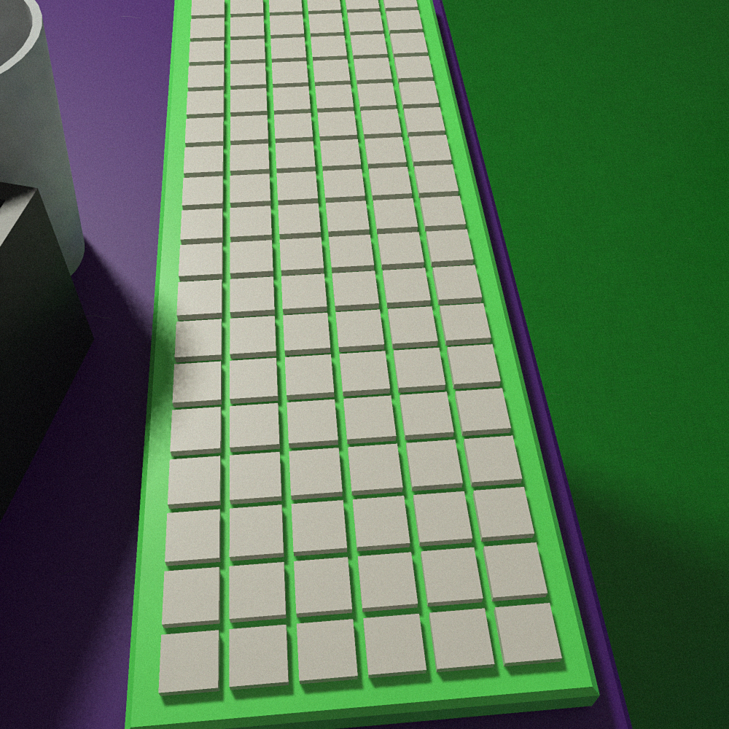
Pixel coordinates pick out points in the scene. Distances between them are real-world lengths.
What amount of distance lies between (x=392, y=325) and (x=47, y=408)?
0.405ft

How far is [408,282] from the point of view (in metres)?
0.330

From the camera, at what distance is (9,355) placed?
27.5 cm

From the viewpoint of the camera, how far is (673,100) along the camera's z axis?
1.750m

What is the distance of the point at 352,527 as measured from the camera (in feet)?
0.896

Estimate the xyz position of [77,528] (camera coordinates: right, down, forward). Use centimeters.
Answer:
(-9.3, 5.3, 28.7)

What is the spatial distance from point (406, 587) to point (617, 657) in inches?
36.69

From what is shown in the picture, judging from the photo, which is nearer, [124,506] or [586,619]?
[586,619]

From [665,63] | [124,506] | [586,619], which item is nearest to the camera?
[586,619]

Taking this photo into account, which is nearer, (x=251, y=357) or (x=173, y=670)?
(x=173, y=670)

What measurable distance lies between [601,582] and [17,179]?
101.1 centimetres

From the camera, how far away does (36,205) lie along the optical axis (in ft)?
0.900

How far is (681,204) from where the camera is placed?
61.94 inches

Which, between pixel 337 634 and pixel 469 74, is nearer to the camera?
pixel 337 634

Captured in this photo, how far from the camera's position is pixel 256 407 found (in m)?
0.295

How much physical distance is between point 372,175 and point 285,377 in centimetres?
10.5

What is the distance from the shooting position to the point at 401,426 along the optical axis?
0.969 feet

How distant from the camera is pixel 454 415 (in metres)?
0.298

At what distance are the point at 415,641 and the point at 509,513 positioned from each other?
1.97 inches

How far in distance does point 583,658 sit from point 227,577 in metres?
0.105

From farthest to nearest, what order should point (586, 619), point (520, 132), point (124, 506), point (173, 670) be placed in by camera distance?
point (520, 132) > point (124, 506) > point (586, 619) > point (173, 670)

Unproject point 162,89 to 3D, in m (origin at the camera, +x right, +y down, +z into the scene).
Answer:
(-0.096, -0.131, 0.424)

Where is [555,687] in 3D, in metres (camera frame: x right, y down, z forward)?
(0.053, 0.089, 0.245)
